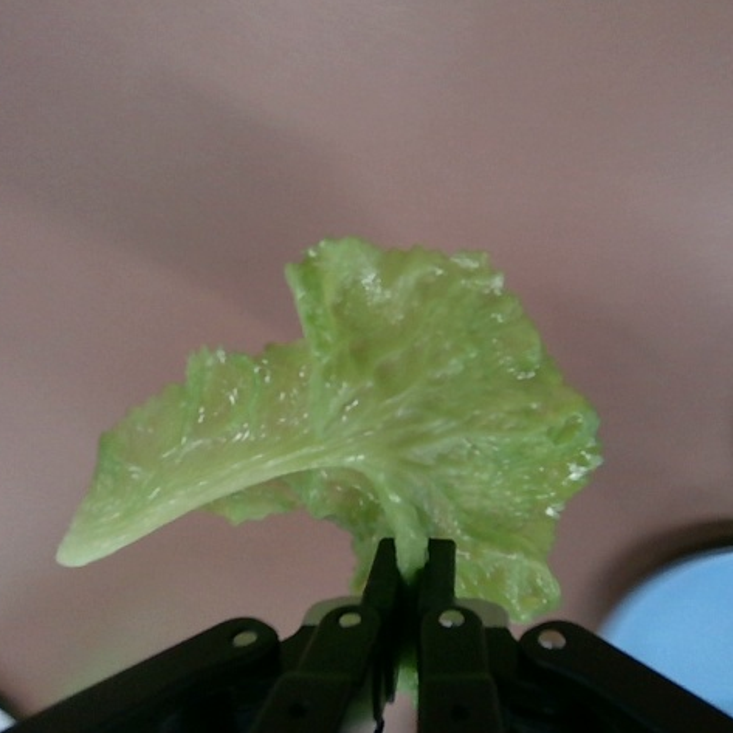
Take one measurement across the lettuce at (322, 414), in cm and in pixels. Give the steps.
Physical span ≈ 11.9 cm
Endpoints: (158, 395), (596, 448)
Span in pixels = √((596 − 158)² + (448 − 395)²) = 441 px
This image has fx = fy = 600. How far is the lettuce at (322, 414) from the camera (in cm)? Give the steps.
Depth = focal length × physical span ÷ span in pixels = 600 × 11.9 ÷ 441 = 16.2 cm
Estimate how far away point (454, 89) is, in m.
0.31
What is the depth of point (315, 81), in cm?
31.1
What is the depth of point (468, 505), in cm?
15.8
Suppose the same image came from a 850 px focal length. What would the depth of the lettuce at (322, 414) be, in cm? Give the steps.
Depth = focal length × physical span ÷ span in pixels = 850 × 11.9 ÷ 441 = 22.9 cm
